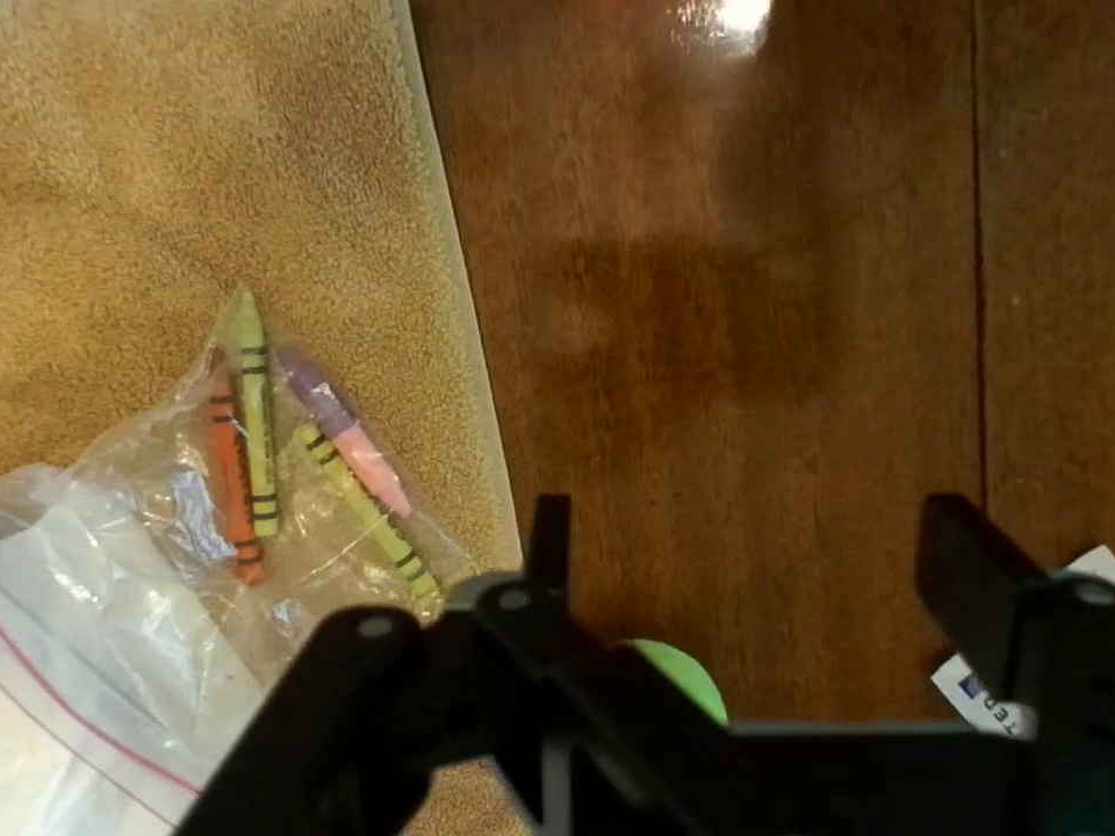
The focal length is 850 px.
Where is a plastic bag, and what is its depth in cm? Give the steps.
Pixel: (131, 578)
Edges: (11, 698), (359, 422)
Span in pixels = sqrt((359 - 11)^2 + (698 - 422)^2) = 444 px
Physical span: about 14.7 cm
Depth = focal length * physical span / span in pixels = 850 * 14.7 / 444 = 28.1 cm
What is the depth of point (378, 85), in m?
0.28
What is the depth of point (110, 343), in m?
0.30
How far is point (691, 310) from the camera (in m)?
0.30
